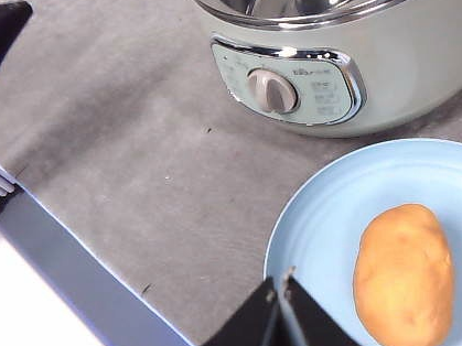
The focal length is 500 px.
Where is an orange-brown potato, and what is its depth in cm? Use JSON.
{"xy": [405, 263], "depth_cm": 29.2}
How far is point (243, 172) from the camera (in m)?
0.438
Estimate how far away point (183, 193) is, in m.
0.445
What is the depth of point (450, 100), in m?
0.412
